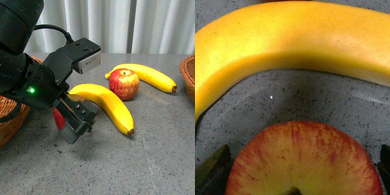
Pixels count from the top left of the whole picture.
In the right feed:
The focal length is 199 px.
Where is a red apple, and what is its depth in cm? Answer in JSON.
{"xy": [304, 182], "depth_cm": 6.9}
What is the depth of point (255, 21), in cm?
11.8
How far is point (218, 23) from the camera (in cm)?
12.4
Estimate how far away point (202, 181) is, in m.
0.07
